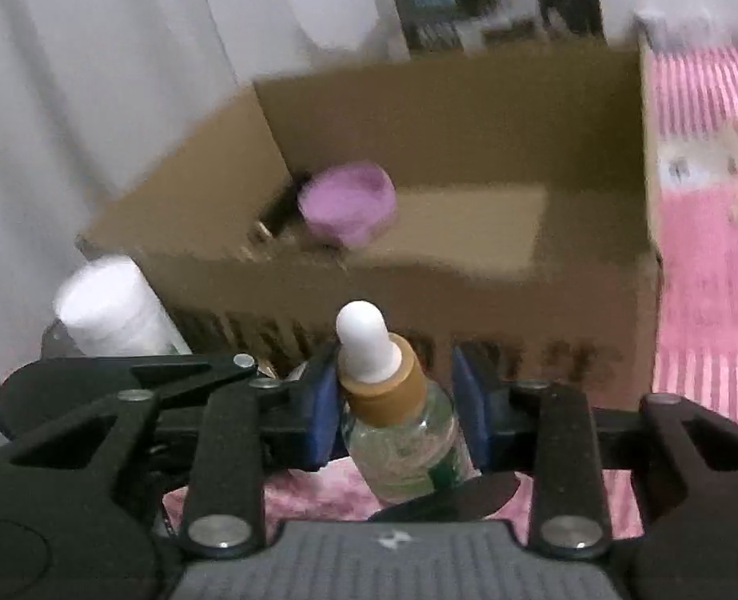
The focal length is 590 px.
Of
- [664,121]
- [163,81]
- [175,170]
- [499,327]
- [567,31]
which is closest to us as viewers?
[499,327]

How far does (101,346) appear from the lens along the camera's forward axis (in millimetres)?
294

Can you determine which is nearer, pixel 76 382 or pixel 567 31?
pixel 76 382

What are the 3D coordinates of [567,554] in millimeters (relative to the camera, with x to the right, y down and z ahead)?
(20, 28, 58)

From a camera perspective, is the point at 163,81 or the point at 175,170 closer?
the point at 175,170

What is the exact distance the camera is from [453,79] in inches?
16.24

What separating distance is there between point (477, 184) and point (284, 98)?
6.90 inches

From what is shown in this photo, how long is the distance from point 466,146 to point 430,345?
0.227m

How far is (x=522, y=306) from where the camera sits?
23.5 centimetres

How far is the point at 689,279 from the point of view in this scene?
0.335 metres

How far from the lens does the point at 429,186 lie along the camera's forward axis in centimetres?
48.5

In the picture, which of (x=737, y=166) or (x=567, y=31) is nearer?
(x=737, y=166)

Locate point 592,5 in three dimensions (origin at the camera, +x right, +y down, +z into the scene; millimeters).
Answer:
(474, -616, 1101)

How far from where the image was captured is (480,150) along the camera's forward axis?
44.5 cm

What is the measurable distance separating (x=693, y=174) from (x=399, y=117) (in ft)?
0.773

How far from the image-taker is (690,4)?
1.510m

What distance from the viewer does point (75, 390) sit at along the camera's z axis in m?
0.165

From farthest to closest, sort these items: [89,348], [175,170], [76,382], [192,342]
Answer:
1. [175,170]
2. [192,342]
3. [89,348]
4. [76,382]

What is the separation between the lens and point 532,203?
43.5 cm

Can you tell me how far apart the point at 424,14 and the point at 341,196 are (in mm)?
914

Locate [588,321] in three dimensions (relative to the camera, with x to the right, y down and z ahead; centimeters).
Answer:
(8.7, 1.0, 22.8)

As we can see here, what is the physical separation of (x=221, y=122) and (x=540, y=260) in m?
0.262

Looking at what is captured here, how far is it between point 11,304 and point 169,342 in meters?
1.092
